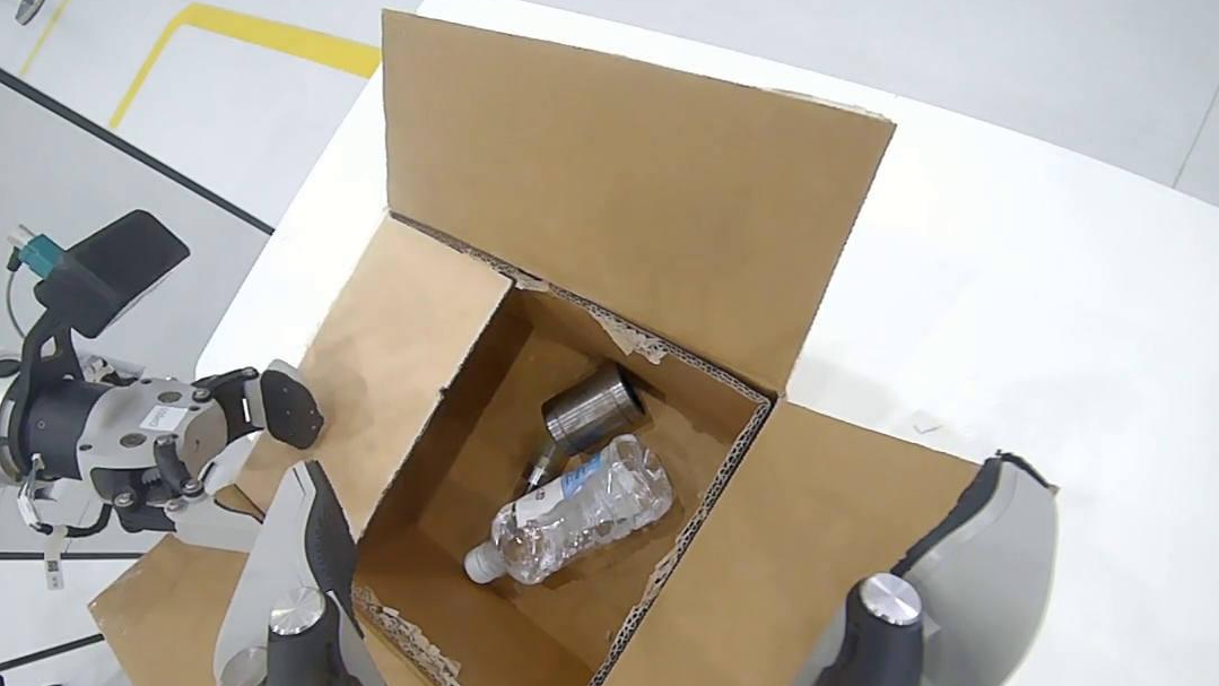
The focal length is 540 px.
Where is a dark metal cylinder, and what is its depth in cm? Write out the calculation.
Location: (598, 409)
Endpoints: (551, 438), (632, 387)
Apparent size = sqrt((632 - 551)^2 + (438 - 387)^2) = 96 px
True size: about 7.7 cm
Distance = focal length * true size / apparent size = 540 * 7.7 / 96 = 43.3 cm
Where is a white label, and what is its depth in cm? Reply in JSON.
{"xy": [166, 417], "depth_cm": 29.8}
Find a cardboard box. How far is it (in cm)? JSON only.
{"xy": [582, 210], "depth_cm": 29.3}
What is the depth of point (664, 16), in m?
1.278
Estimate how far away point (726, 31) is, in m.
1.209
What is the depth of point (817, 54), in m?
1.123
